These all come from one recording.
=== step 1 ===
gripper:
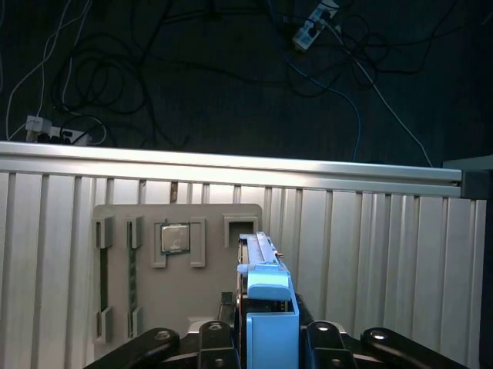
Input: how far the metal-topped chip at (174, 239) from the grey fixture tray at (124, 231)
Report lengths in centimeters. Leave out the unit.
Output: 6.3
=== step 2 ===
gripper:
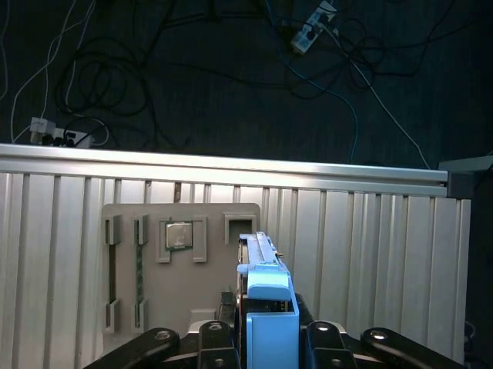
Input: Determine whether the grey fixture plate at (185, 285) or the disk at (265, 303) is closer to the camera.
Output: disk
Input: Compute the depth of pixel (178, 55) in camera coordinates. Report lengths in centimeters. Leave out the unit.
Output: 122.8
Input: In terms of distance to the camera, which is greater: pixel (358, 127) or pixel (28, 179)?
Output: pixel (358, 127)
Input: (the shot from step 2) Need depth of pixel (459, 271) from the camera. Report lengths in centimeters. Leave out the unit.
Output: 43.4
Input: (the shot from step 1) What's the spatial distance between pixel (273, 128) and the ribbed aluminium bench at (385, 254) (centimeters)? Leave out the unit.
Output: 89.3
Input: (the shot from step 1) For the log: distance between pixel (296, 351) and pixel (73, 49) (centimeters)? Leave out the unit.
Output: 142.1
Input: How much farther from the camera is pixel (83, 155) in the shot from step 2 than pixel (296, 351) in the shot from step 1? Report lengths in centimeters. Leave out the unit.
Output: 29.1
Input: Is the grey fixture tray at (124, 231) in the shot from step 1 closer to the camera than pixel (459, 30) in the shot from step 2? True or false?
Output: True
